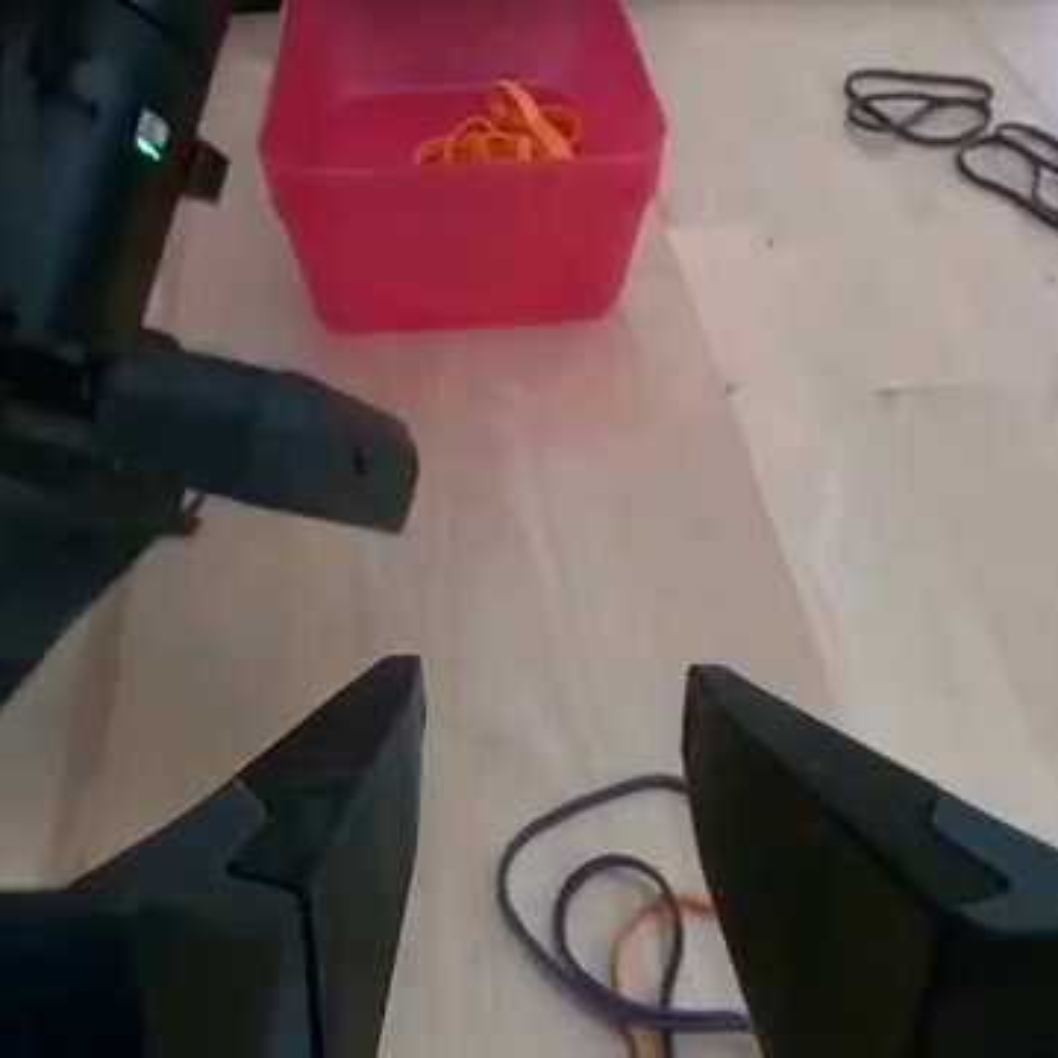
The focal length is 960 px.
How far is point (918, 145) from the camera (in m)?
0.405
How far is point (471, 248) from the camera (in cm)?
30.7
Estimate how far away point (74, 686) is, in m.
0.251
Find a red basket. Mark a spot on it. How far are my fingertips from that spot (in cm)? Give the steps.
Where the fingertips would meet: at (570, 696), depth ~ 10.9 cm
Red basket: at (489, 245), depth ~ 30.6 cm
Forward = object depth - fingertip depth = 30.6 - 10.9 = 19.7 cm
Right of the fingertips ~ -0.7 cm
Down from the fingertips ~ -11.1 cm
Total distance = sqrt(forward**2 + right**2 + down**2) = sqrt(19.7**2 + (-0.7)**2 + (-11.1)**2) = 22.6 cm
